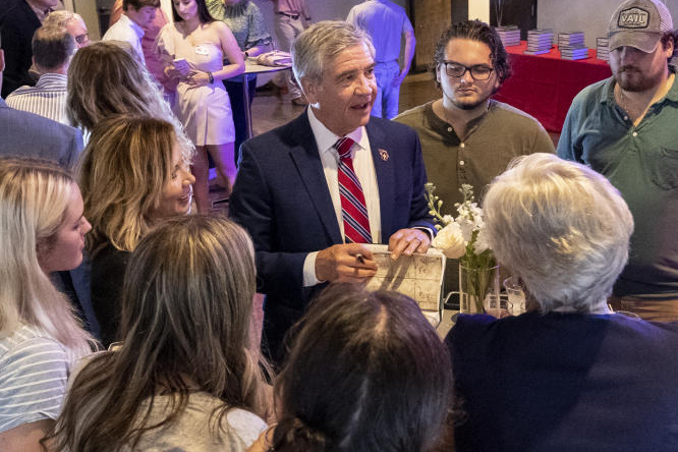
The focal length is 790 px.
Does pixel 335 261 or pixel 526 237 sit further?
pixel 335 261

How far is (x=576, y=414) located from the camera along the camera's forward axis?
1.29 metres

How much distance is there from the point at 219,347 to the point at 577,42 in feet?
22.3

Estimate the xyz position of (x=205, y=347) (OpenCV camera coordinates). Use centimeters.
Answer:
(-22, 20, 132)

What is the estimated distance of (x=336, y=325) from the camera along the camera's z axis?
0.96 metres

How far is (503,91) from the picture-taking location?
8.17m

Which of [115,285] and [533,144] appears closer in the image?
[115,285]

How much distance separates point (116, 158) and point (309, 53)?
63cm

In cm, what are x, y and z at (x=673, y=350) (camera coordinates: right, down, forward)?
(57, 21, 133)

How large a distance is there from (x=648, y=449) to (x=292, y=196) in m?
1.27

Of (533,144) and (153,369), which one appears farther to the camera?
(533,144)

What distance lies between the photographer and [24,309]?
164 cm

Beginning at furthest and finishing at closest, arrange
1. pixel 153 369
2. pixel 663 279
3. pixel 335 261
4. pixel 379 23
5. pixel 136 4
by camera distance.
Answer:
pixel 379 23 > pixel 136 4 > pixel 663 279 > pixel 335 261 > pixel 153 369

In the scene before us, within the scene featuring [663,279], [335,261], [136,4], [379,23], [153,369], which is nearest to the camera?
[153,369]

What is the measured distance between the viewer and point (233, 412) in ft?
4.22

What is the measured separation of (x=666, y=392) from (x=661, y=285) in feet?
5.39

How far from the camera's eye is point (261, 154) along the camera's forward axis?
2.30 metres

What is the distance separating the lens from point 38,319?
5.39ft

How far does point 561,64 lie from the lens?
24.0 feet

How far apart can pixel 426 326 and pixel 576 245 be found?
53 cm

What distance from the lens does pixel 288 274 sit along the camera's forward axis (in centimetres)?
222

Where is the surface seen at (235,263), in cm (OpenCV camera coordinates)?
(-18, 6, 138)

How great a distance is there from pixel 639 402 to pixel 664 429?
64 mm
